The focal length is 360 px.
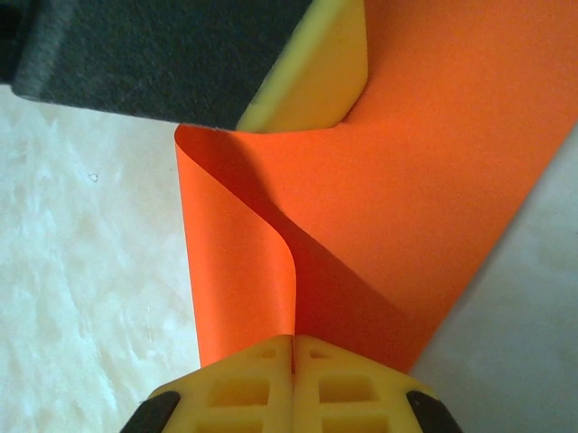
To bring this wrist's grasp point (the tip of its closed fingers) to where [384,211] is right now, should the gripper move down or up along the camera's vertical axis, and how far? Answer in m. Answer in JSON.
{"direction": "up", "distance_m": 0.038}

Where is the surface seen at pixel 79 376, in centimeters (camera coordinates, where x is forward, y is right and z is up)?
(15.0, -9.0, -6.7)

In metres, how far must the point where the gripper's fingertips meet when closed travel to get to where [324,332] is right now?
0.011

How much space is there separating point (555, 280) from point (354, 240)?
0.044m

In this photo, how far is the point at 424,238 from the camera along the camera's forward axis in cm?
8.5

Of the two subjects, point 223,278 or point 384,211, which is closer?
point 384,211

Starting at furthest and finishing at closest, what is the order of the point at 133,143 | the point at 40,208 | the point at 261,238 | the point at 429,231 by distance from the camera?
the point at 40,208, the point at 133,143, the point at 261,238, the point at 429,231

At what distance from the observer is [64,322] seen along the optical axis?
15.8cm

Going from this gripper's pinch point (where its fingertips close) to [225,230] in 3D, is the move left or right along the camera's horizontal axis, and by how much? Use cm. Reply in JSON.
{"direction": "left", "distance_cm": 2.0}

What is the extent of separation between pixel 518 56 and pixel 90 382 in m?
0.182

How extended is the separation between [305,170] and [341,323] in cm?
4.3

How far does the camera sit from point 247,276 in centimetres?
10.7

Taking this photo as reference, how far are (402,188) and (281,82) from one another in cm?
4.2

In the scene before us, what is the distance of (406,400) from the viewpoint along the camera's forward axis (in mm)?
61

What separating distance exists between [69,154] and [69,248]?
44mm

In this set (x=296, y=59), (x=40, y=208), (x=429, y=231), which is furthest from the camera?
(x=40, y=208)

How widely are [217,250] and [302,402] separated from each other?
6.0cm

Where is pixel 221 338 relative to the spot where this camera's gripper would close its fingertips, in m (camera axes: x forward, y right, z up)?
(0.016, -0.021, -0.001)

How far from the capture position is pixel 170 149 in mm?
130

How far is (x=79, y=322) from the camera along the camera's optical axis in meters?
0.152

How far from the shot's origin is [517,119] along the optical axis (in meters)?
0.076

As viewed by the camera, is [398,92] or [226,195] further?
[226,195]

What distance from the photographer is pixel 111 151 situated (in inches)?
5.80

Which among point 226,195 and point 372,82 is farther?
point 226,195

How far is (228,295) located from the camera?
0.109 m

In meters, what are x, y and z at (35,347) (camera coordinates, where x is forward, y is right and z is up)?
(0.169, -0.122, -0.061)

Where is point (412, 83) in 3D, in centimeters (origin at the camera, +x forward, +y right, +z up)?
(8.7, 3.0, 3.4)
